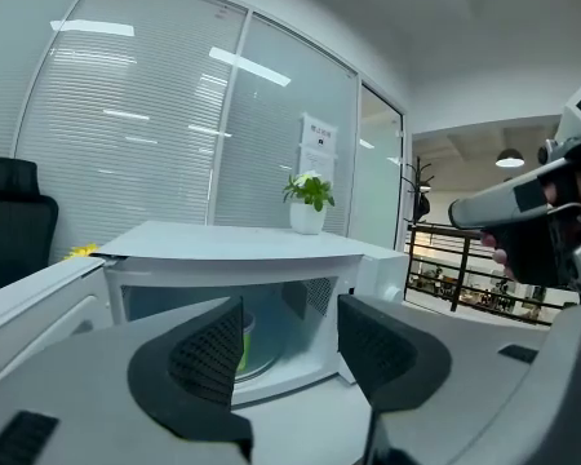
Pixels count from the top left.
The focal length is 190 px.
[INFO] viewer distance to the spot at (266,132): 44.1 inches
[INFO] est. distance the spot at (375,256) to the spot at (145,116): 45.6 inches
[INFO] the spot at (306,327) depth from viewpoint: 14.2 inches
